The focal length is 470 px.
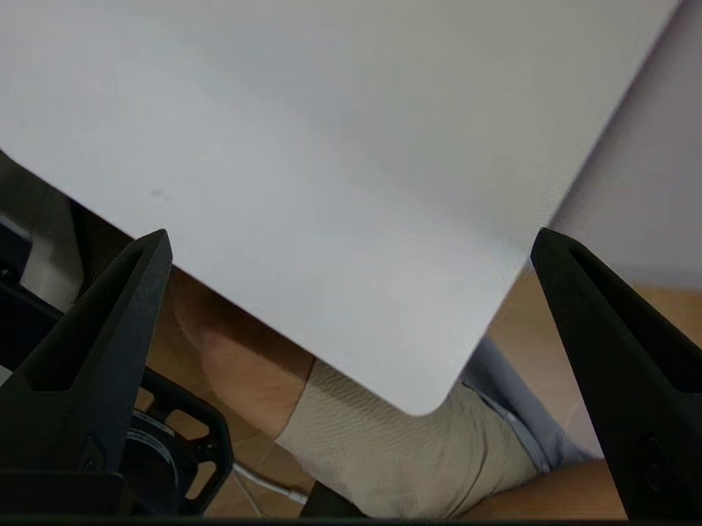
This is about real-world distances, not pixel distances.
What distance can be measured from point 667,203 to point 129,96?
38.6 cm

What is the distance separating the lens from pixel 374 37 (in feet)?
1.301

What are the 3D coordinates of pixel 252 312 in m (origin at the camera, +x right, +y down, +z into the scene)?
(-0.076, 0.038, 0.356)

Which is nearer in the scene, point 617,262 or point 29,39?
point 29,39

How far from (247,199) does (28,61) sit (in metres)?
0.169

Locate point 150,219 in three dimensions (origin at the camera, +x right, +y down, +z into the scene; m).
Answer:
(-0.143, -0.031, 0.324)

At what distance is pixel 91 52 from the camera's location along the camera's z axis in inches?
12.04

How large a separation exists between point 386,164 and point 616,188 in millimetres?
189

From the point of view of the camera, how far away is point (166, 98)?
32.8 cm

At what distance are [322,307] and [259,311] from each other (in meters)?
0.053

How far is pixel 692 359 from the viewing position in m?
0.091

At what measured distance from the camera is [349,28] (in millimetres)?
387

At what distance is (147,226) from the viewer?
1.058ft

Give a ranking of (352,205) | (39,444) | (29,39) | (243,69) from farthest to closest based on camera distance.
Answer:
(352,205), (243,69), (29,39), (39,444)

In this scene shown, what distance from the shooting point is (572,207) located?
43.8 centimetres

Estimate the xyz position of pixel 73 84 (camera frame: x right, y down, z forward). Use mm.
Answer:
(-187, -121, 301)

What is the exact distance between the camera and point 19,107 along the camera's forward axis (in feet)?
0.939

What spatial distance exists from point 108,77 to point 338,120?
0.174 m

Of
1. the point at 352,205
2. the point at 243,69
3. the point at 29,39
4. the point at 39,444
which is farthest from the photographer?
the point at 352,205

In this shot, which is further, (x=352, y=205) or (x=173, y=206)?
(x=352, y=205)

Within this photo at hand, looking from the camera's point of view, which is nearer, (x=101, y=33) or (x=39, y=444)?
(x=39, y=444)

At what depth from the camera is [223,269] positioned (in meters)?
0.347
